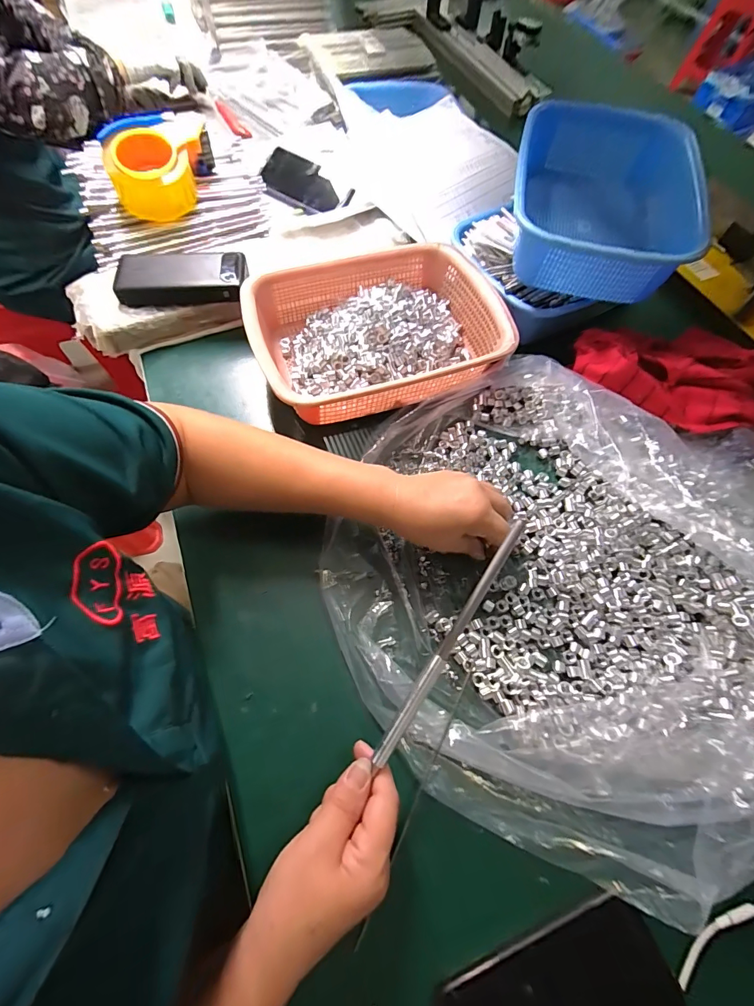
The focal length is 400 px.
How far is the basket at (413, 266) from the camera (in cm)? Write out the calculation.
Opposite edges: (256, 358), (505, 304)
True span ≈ 31.2 cm
Apparent span = √((505 - 256)² + (358 - 304)²) = 255 px
Depth = focal length · true span / apparent span = 400 · 31.2 / 255 = 48.9 cm
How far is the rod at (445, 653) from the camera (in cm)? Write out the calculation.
Opposite edges: (524, 518), (372, 771)
True span ≈ 21.2 cm
Apparent span = √((524 - 372)² + (771 - 518)²) = 295 px
Depth = focal length · true span / apparent span = 400 · 21.2 / 295 = 28.7 cm
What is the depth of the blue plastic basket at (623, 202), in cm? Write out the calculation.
Opposite edges: (611, 106), (611, 303)
True span ≈ 24.3 cm
Apparent span = 303 - 106 = 197 px
Depth = focal length · true span / apparent span = 400 · 24.3 / 197 = 49.3 cm
